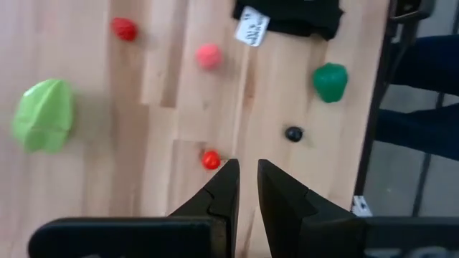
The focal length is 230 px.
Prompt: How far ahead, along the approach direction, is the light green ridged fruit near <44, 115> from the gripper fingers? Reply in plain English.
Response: Along the gripper's pointing direction, the light green ridged fruit near <44, 115> lies ahead of the fingertips by 12 centimetres.

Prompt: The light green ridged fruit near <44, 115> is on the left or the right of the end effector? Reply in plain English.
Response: Compared with the jaws, the light green ridged fruit near <44, 115> is off to the left.

